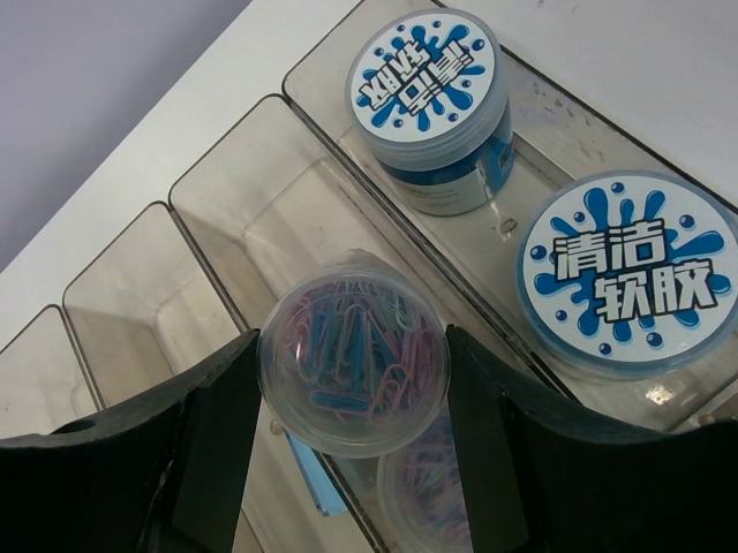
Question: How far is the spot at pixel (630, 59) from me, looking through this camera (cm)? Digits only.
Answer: 22.1

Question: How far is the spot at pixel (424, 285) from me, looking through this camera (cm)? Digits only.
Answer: 22.9

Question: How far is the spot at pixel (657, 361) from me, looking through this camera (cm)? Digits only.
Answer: 12.4

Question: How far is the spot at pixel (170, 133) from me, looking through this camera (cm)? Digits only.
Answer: 32.8

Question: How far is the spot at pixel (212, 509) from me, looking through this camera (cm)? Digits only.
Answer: 9.5

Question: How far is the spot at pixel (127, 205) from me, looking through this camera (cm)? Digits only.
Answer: 32.5

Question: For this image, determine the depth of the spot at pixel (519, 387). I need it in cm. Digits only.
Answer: 9.2

